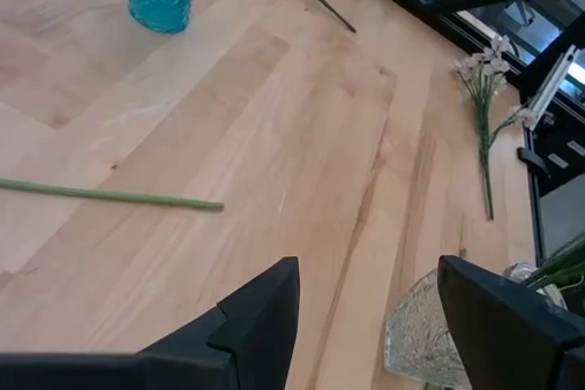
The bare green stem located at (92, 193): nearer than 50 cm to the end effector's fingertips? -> yes
